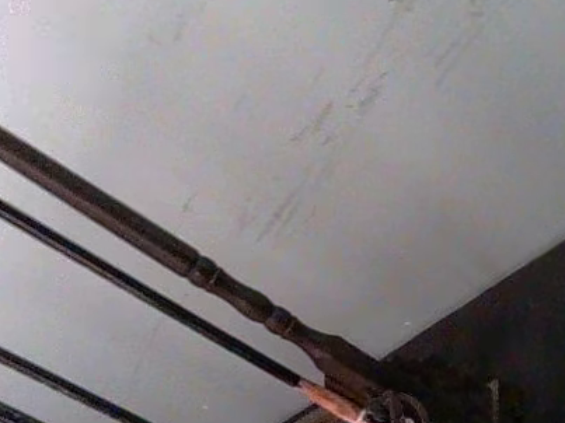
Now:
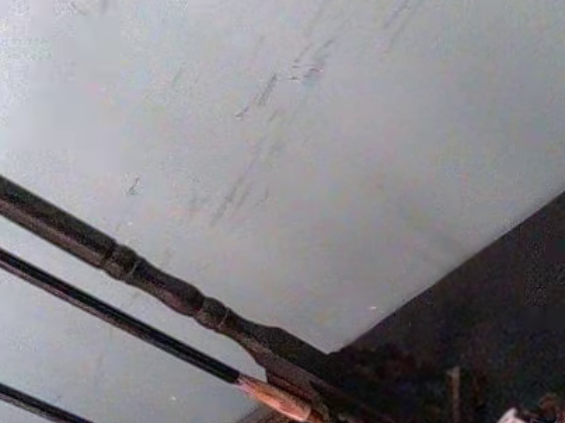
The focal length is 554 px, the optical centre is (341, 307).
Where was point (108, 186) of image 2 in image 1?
[164, 201]
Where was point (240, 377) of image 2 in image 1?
[301, 381]
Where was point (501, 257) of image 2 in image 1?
[535, 277]
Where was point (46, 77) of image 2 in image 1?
[117, 100]
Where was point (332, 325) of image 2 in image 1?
[370, 338]
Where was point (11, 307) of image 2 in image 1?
[58, 313]
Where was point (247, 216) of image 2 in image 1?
[293, 232]
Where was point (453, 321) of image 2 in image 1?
[488, 337]
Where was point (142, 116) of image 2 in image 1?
[202, 138]
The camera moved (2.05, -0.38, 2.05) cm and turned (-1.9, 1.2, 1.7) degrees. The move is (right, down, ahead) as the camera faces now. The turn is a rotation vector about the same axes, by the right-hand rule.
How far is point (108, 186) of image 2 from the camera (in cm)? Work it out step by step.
In image 1: (164, 201)
Lens distortion: small
Without the rotation = (164, 201) rotated by (1.9, -1.2, -1.7) degrees = (146, 187)
Parallax in x = 146 - 108 = 38 px
Pixels from centre = 146 - 341 = -195 px
Depth = (focal length · move right - pixels from centre · move ahead) / parallax = (554 · 2.05 - (-195) · 2.05) / 38 = (1135.7 - (-399.75)) / 38 = 1535.45 / 38 = 40.4 cm
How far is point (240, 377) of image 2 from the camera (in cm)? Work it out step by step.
In image 1: (301, 381)
Lens distortion: small
Without the rotation = (301, 381) rotated by (1.9, -1.2, -1.7) degrees = (291, 364)
Parallax in x = 291 - 240 = 51 px
Pixels from centre = 291 - 341 = -50 px
Depth = (focal length · move right - pixels from centre · move ahead) / parallax = (554 · 2.05 - (-50) · 2.05) / 51 = (1135.7 - (-102.5)) / 51 = 1238.2 / 51 = 24.3 cm
